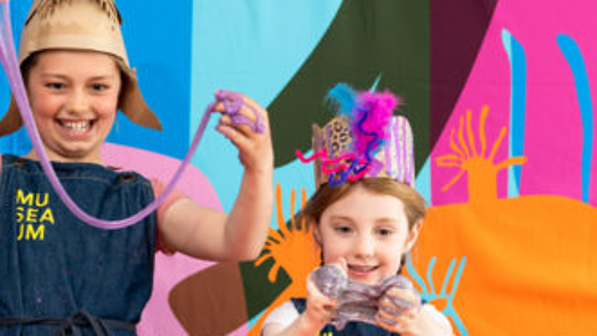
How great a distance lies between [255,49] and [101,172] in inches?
36.9

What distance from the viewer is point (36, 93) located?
77.8 inches

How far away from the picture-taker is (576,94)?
2886mm

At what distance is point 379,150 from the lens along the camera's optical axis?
1.88 metres

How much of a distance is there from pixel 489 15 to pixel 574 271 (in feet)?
2.52

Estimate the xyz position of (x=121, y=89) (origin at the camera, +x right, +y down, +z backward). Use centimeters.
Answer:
(-40, -18, -219)

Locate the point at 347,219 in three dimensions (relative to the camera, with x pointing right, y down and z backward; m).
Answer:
(0.09, 0.10, -1.87)

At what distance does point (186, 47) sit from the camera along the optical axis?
9.24ft

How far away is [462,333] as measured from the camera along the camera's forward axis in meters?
2.81

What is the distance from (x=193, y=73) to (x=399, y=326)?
4.50 ft

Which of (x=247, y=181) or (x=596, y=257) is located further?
(x=596, y=257)

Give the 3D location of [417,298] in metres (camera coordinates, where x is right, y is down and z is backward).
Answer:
(0.19, 0.21, -1.62)

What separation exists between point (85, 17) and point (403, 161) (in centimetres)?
70

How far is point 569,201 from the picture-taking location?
2875mm

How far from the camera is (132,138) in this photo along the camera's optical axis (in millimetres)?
2802

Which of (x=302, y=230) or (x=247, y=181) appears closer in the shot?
(x=247, y=181)

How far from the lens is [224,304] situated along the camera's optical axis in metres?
2.79

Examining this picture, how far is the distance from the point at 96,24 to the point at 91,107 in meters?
0.17

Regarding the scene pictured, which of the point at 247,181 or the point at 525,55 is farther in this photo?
the point at 525,55

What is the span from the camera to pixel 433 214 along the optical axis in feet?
9.34

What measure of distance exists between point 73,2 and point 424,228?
129cm
